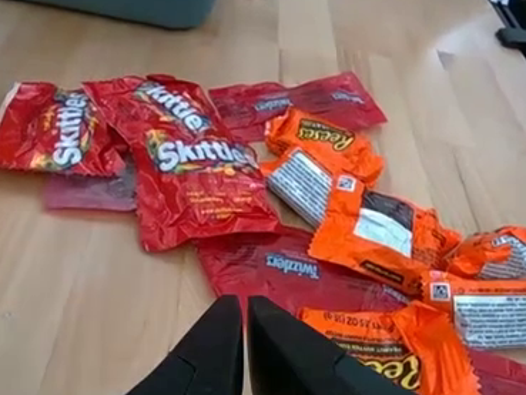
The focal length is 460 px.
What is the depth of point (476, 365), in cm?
20.3
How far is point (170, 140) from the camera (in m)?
0.235
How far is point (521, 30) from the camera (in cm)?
43.8
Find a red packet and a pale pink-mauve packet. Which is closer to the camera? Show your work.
Red packet: at (331, 97), depth ≈ 31.4 cm
Pale pink-mauve packet: at (96, 193), depth ≈ 23.1 cm
Comparison: 23.1 < 31.4
Answer: pale pink-mauve packet
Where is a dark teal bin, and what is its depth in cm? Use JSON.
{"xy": [166, 2], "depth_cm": 32.7}
